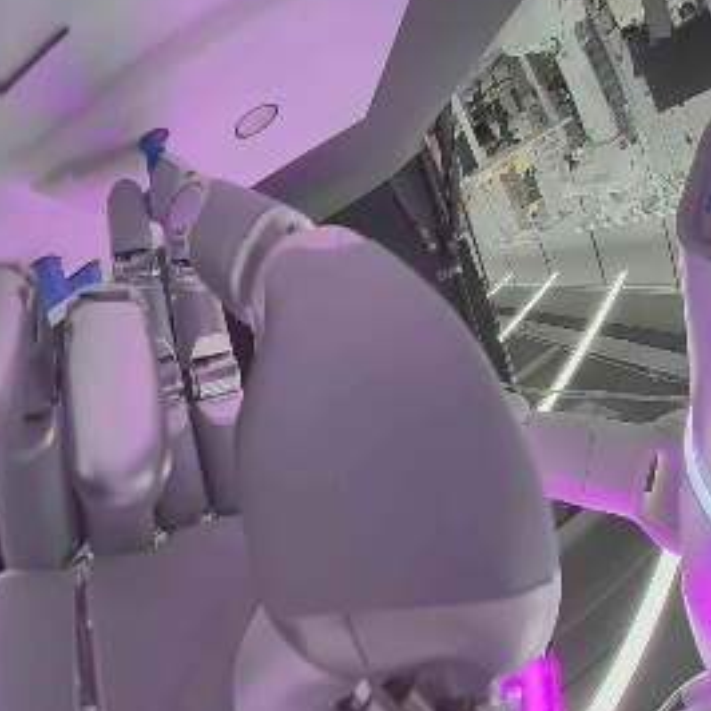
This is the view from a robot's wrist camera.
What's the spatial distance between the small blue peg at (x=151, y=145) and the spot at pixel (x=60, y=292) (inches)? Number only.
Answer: 3.2
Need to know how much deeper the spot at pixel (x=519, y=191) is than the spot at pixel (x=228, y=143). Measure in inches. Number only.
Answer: 122.6
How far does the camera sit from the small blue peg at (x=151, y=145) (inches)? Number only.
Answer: 4.0
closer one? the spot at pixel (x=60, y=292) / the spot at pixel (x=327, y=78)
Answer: spot at pixel (x=60, y=292)
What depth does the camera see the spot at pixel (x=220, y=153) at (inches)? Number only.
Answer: 6.1
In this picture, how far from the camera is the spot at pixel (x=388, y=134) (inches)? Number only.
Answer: 13.8
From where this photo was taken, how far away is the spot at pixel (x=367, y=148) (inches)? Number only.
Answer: 13.7
